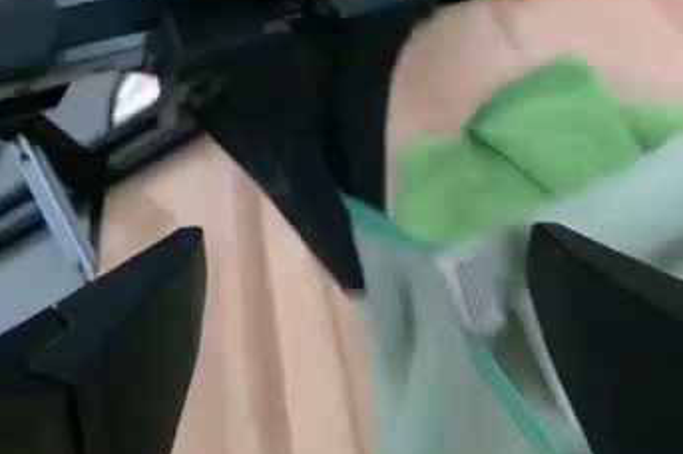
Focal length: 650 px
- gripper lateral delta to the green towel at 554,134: 15.1cm right
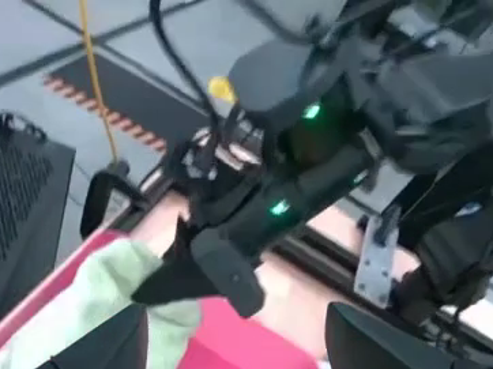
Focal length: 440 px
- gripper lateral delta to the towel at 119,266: 7.5cm left
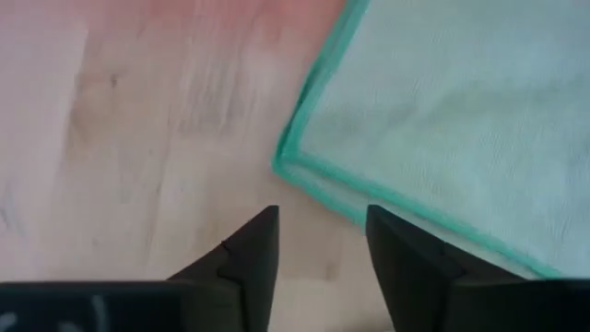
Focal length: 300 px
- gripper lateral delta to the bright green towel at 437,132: 7.0cm right
